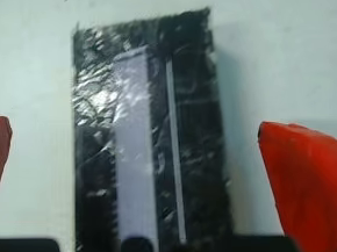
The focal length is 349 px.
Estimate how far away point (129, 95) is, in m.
0.132
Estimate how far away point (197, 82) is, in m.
0.128
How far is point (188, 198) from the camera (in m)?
0.120
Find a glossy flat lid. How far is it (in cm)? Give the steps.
Location: (148, 128)
Endpoints: (74, 144), (221, 129)
Apparent span = sqrt((221 - 74)**2 + (144 - 129)**2) = 148 px
True span ~ 5.4 cm
Distance from the camera = focal length * true span / apparent span = 349 * 5.4 / 148 = 12.7 cm
